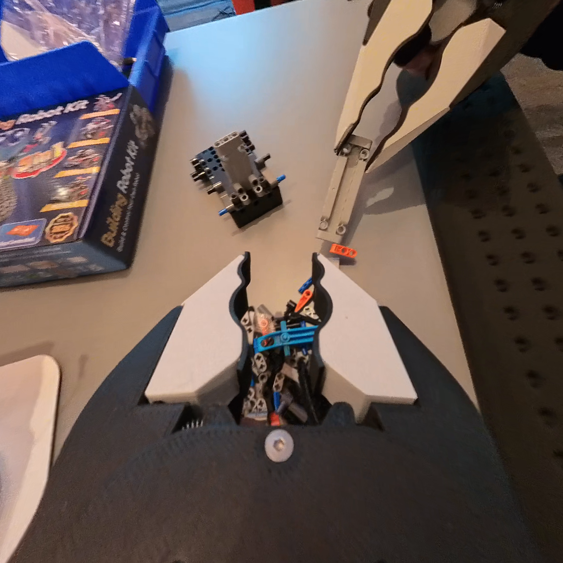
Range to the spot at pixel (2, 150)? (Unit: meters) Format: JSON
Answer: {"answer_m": 0.282}
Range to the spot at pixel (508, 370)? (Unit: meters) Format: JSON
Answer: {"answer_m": 0.158}
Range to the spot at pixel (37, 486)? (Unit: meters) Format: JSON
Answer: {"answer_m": 0.196}
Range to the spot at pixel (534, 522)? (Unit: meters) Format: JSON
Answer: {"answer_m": 0.135}
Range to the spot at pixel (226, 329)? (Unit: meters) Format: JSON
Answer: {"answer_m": 0.082}
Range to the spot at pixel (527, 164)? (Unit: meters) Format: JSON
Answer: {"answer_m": 0.206}
